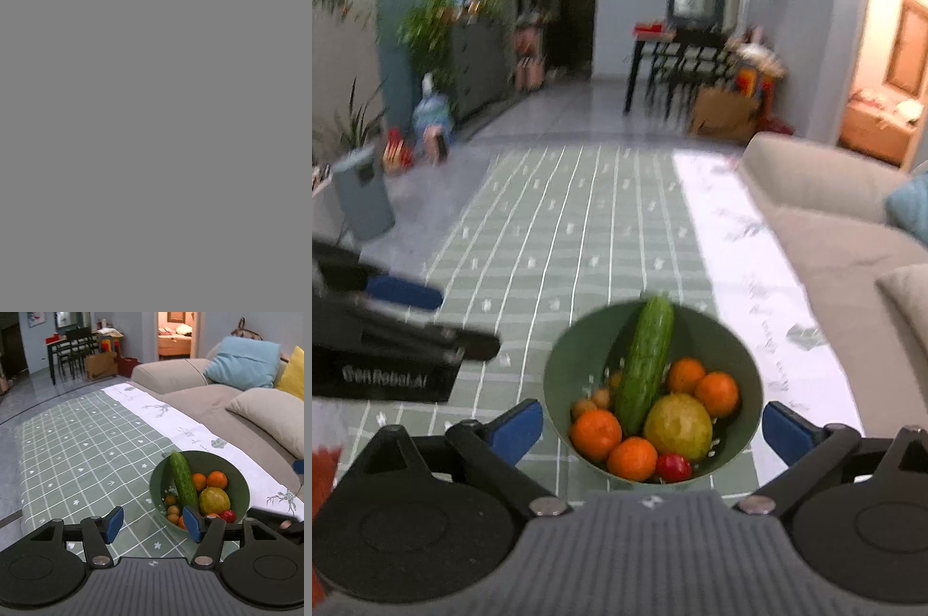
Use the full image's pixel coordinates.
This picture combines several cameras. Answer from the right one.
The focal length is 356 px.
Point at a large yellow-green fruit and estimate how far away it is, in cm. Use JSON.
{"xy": [679, 427], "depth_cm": 29.5}
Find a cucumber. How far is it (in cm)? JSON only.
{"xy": [646, 363], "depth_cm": 33.6}
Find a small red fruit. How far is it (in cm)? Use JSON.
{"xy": [674, 467], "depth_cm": 27.2}
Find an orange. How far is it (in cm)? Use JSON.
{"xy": [633, 457], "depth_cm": 27.5}
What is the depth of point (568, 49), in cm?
388.2
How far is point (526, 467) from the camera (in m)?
0.31
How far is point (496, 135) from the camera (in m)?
2.19
